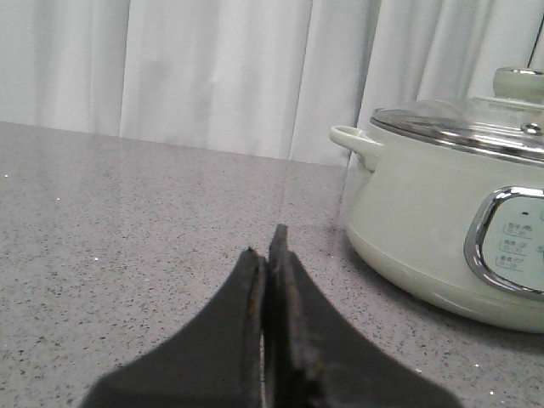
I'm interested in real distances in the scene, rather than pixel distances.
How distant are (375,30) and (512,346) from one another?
57.8cm

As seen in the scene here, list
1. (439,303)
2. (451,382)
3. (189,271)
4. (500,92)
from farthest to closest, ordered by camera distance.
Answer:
(500,92)
(189,271)
(439,303)
(451,382)

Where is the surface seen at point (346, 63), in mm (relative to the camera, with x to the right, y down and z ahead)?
(131, -217, 743)

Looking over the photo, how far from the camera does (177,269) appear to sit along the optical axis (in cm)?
34.3

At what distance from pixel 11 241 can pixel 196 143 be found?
46.3cm

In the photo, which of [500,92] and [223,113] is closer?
[500,92]

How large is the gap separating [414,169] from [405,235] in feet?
0.167

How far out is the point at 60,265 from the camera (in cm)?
32.6

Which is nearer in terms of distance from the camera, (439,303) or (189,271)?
(439,303)

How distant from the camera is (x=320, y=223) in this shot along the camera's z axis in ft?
1.605

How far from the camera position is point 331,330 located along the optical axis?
0.077 m

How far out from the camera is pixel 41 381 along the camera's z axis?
21.5cm

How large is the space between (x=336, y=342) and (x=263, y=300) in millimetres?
37

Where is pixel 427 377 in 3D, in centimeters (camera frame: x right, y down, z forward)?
(9.5, 11.8, 25.7)

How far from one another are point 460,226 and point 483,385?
0.327ft

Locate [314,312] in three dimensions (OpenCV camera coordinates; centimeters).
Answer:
(0.8, 2.6, 8.4)

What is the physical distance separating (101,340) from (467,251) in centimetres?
24.4

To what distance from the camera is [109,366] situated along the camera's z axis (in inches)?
9.12

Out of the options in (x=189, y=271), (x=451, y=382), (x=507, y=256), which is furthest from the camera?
(x=189, y=271)

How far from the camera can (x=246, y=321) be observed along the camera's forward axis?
3.24 inches

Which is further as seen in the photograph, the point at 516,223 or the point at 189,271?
the point at 189,271

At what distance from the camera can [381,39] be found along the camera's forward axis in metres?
0.720

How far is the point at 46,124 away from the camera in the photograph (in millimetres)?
770
